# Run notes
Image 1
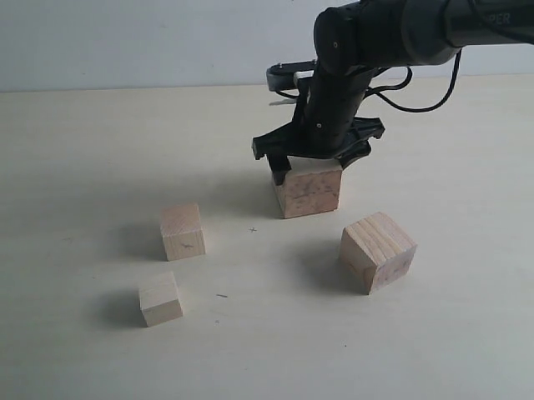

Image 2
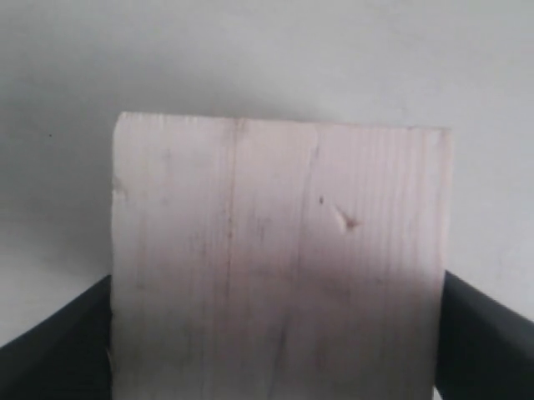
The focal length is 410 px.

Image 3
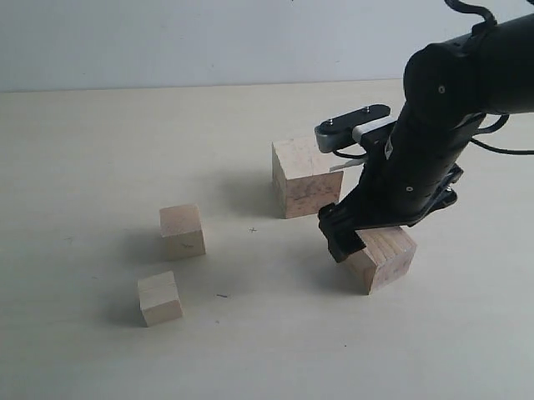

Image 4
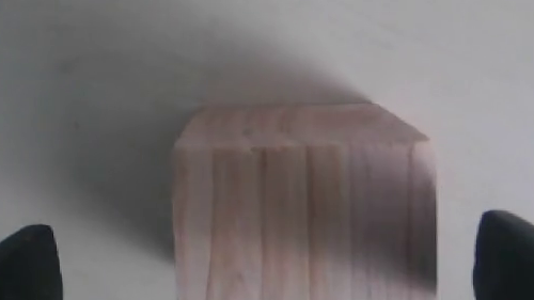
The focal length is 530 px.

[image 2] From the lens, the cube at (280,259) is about 9.5 cm away.
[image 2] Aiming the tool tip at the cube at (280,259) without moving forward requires 0.1 cm to the right and 2.4 cm up.
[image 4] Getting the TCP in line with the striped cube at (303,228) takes 0.9 cm to the right and 0.6 cm up.
